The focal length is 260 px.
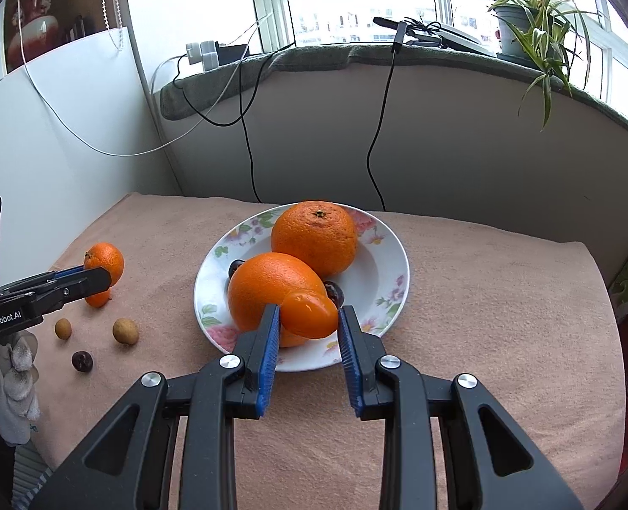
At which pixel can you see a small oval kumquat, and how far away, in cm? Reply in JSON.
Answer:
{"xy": [307, 314], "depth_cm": 11.4}

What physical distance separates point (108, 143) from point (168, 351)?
1.564 ft

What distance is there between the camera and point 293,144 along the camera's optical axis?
1.368ft

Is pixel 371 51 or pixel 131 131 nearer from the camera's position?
pixel 371 51

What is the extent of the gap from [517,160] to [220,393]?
1.517 ft

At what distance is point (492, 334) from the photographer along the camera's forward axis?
172mm

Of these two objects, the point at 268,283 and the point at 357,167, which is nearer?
the point at 268,283

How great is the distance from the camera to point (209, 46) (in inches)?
14.64

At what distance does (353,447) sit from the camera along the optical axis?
5.25 inches

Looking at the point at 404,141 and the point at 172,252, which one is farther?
the point at 404,141

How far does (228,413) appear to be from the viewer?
6.1 centimetres

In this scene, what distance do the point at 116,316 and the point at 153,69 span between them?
0.56 metres

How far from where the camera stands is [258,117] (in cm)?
40.0

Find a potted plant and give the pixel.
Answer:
[533,18]

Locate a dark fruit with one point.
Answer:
(81,361)

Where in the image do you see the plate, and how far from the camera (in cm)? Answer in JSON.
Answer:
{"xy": [392, 253], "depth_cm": 21.6}

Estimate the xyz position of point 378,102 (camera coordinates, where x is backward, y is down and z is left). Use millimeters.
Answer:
(-328, -223, -97)

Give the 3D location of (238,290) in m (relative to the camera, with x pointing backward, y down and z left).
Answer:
(-0.165, 0.023, 0.049)

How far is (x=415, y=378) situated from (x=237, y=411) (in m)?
0.06

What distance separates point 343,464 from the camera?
0.12 meters

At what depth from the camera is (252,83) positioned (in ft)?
1.17
